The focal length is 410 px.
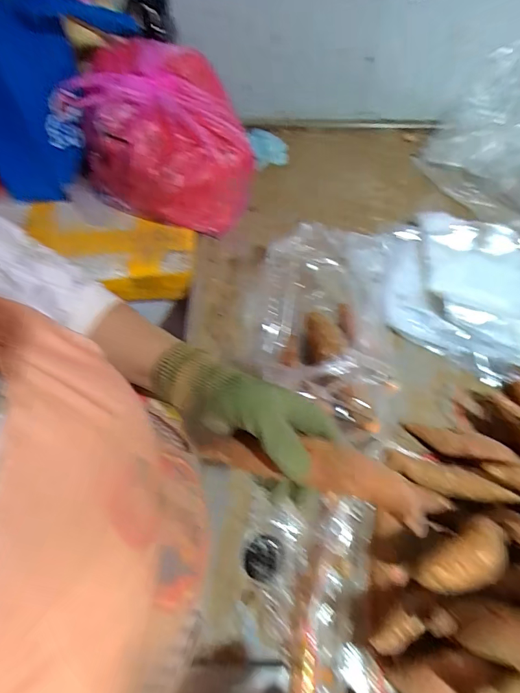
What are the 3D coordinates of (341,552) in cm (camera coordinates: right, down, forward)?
(9.3, 23.6, 47.1)

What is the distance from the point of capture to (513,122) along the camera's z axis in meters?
0.787

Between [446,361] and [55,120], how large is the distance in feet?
2.400

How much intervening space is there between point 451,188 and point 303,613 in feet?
2.463

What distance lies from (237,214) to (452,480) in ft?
1.810

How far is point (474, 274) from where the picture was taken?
0.685m

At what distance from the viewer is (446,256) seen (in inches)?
27.80

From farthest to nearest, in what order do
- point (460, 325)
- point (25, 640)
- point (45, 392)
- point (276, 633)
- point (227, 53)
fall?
1. point (227, 53)
2. point (460, 325)
3. point (276, 633)
4. point (45, 392)
5. point (25, 640)

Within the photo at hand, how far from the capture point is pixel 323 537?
0.486m

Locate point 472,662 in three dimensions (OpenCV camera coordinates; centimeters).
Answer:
(17.6, 26.3, 34.3)

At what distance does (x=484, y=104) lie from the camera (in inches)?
31.50

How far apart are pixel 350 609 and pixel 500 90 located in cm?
92.0

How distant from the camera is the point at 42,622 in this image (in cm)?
20.1

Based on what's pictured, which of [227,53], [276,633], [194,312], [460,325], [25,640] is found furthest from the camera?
[227,53]

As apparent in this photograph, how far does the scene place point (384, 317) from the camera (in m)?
0.630

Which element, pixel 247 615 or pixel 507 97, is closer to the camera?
pixel 247 615

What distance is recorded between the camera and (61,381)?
0.810ft

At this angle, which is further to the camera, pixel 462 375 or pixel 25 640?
pixel 462 375

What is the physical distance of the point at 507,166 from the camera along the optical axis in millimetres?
733

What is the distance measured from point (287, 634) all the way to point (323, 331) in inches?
14.35

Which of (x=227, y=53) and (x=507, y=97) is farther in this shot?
(x=227, y=53)

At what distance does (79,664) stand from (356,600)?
1.080ft

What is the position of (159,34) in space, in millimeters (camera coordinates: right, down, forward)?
(-166, -515, 679)
